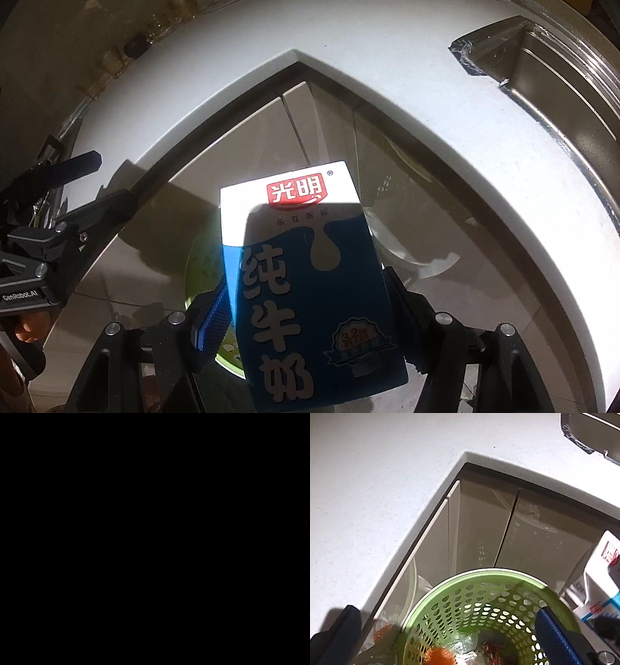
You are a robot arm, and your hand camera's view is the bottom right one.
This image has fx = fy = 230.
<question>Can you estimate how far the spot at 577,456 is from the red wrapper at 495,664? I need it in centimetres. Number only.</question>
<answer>43.2</answer>
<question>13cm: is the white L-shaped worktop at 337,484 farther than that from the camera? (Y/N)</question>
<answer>Y</answer>
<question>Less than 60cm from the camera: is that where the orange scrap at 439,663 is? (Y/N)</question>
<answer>Y</answer>
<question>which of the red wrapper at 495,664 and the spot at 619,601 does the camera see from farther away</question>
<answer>red wrapper at 495,664</answer>
